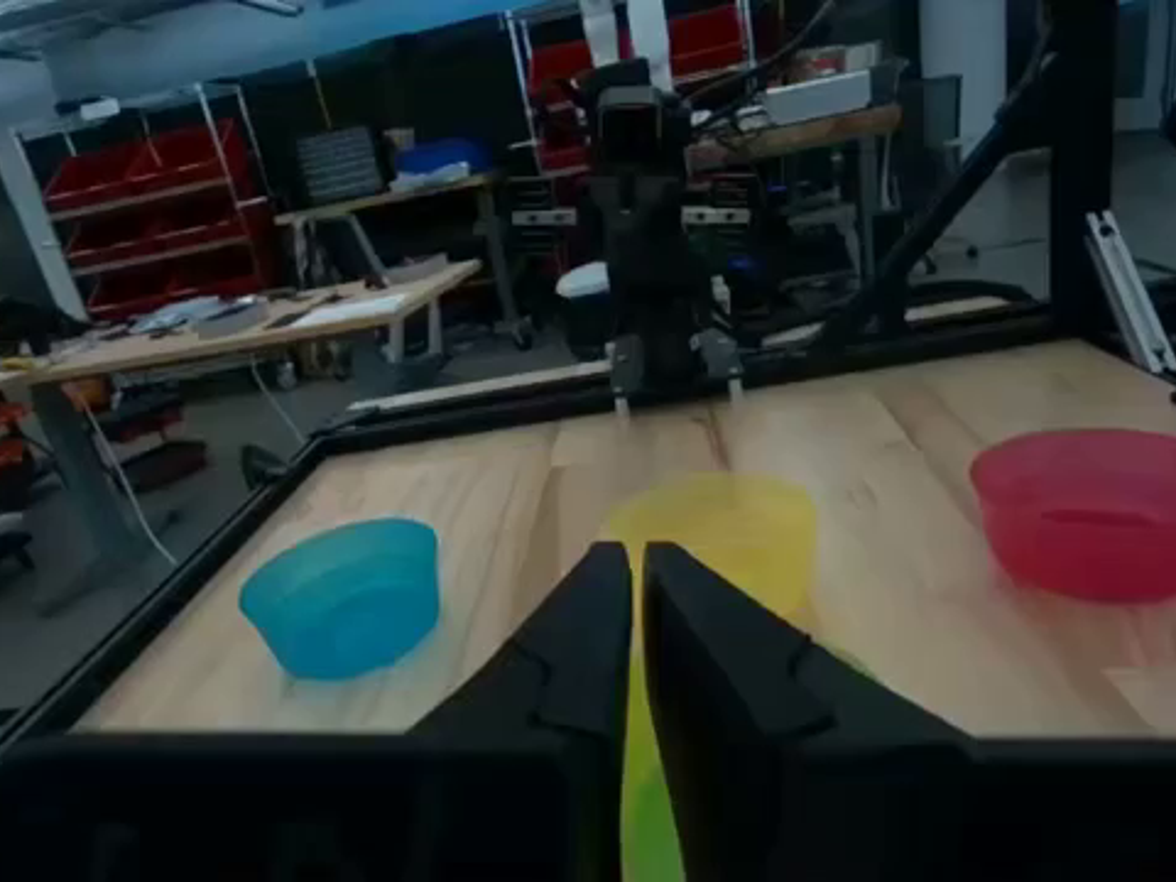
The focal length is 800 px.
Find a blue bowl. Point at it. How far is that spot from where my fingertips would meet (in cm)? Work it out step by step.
Where the fingertips would meet: at (650, 587), depth ~ 11.0 cm
Blue bowl: at (339, 603), depth ~ 47.8 cm
Forward = object depth - fingertip depth = 47.8 - 11.0 = 36.8 cm
Right of the fingertips ~ -15.3 cm
Down from the fingertips ~ 7.5 cm
Straight-line distance = sqrt(forward**2 + right**2 + down**2) = sqrt(36.8**2 + (-15.3)**2 + 7.5**2) = 40.6 cm
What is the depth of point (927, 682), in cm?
35.1
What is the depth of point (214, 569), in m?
0.601
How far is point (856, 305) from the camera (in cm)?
74.4
